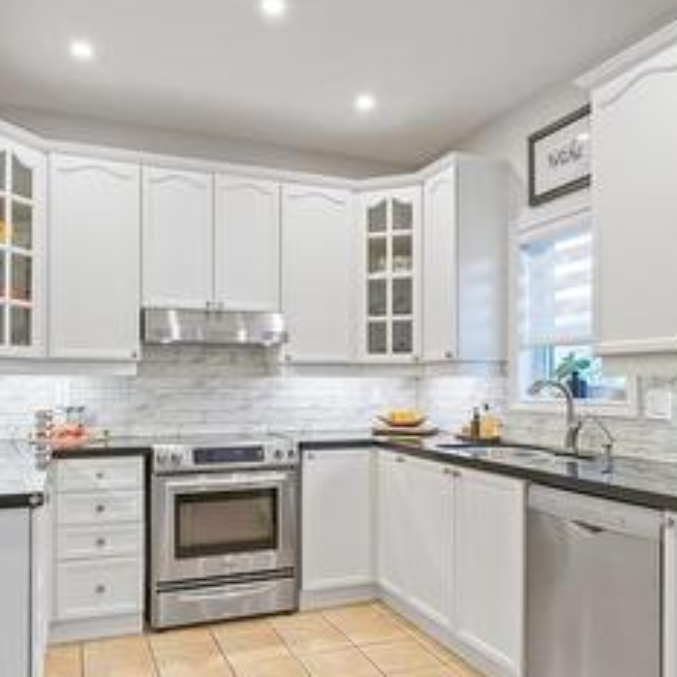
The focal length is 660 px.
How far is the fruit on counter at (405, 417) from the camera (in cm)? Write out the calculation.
Edges: (378, 417), (425, 417)
Real span ≈ 28.2 cm
Span in pixels = 425 - 378 = 47 px
Depth = focal length · real span / span in pixels = 660 · 28.2 / 47 = 396.0 cm
